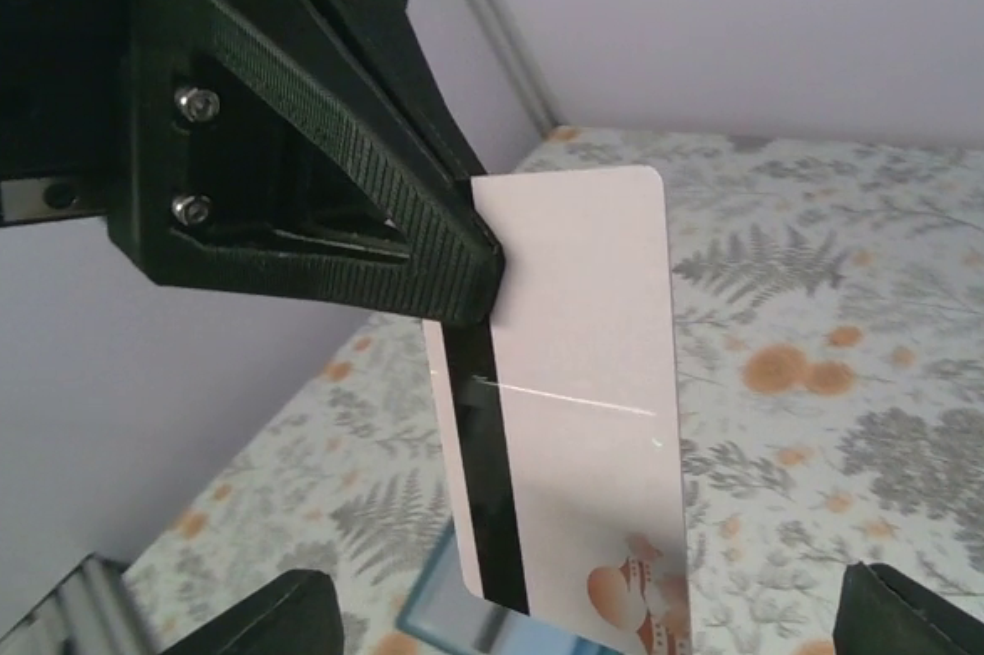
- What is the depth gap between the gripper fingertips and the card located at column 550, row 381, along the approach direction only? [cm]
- 3.5 centimeters
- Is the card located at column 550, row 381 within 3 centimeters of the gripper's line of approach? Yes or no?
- yes
